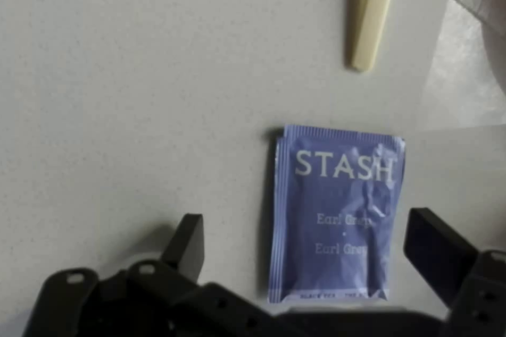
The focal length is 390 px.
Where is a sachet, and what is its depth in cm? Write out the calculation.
Position in the image: (340, 221)
Edge pixels: (332, 299), (341, 130)
Size in pixels = sqrt((341 - 332)**2 + (299 - 130)**2) = 169 px
Actual size ~ 7.6 cm
Depth = focal length * actual size / size in pixels = 390 * 7.6 / 169 = 17.5 cm
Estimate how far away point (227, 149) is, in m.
0.162
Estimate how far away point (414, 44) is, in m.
0.186
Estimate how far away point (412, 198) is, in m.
0.190
